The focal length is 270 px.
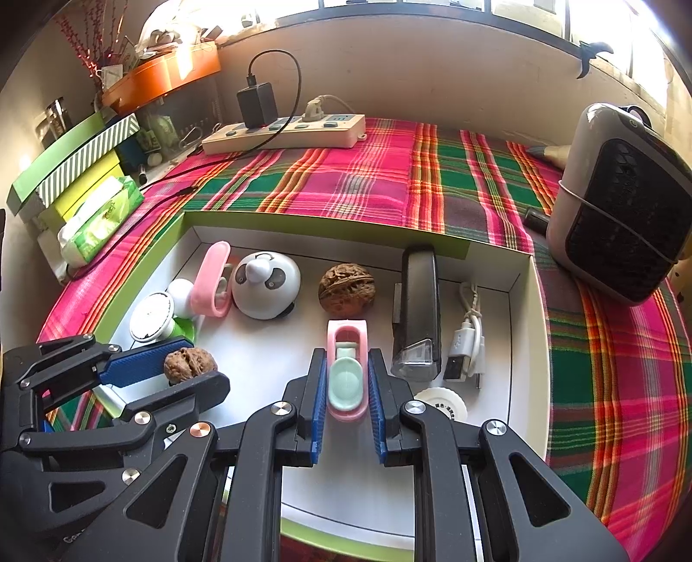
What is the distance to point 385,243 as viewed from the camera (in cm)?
14.8

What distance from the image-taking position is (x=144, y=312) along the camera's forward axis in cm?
12.1

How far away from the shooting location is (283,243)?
172mm

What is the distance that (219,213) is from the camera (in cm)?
16.7

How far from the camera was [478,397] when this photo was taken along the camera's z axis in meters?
0.111

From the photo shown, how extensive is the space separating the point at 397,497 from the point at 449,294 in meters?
0.113

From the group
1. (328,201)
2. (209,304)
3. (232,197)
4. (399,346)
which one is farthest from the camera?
(232,197)

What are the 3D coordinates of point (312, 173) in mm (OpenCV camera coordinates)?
(-32, -119, 252)

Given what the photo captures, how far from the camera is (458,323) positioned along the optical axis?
13.7 cm

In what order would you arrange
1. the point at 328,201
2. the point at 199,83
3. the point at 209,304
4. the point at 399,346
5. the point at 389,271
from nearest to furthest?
the point at 399,346 → the point at 209,304 → the point at 389,271 → the point at 328,201 → the point at 199,83

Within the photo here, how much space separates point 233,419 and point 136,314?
83 mm

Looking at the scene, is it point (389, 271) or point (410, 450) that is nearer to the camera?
point (410, 450)

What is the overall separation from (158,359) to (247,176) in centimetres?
23.2

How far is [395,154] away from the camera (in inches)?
10.80

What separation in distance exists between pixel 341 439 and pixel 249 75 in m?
0.434

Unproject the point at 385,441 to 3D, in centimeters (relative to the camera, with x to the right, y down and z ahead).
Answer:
(1.2, 4.6, 7.0)

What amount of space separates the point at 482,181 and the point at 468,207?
64 mm

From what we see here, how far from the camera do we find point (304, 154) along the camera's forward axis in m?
0.289

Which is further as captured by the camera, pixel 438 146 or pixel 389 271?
pixel 438 146

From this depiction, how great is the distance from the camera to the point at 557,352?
11.9cm

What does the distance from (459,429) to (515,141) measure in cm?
45.6

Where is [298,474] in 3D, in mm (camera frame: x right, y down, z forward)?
(-21, 84, 98)

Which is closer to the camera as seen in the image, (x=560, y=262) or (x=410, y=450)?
(x=410, y=450)
